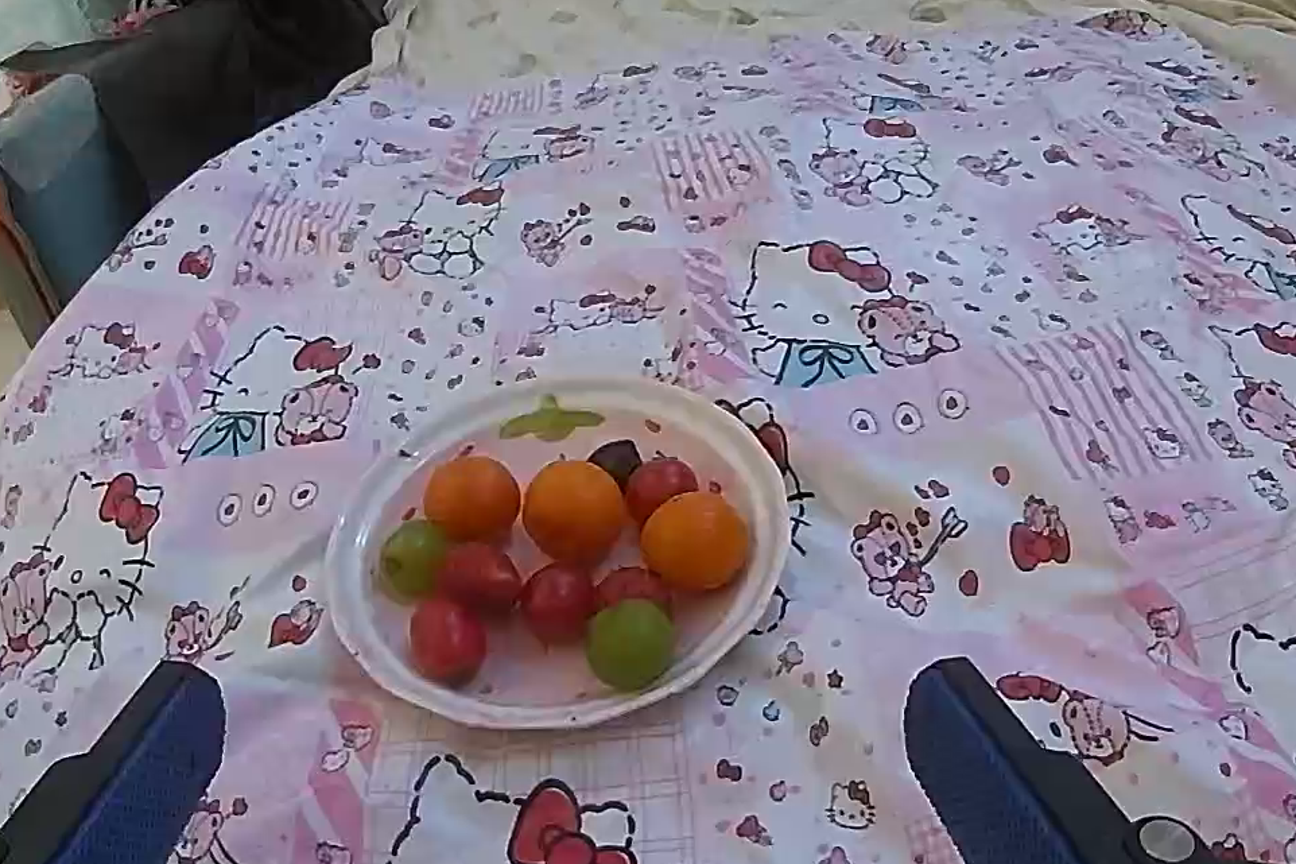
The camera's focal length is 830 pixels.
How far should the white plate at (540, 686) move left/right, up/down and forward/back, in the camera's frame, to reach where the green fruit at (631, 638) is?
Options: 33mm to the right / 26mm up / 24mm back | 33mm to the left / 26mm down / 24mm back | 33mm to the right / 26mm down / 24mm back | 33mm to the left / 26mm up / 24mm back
33mm to the right / 26mm up / 24mm back
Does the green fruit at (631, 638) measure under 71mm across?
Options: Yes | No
Yes
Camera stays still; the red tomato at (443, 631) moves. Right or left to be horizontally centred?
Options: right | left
right
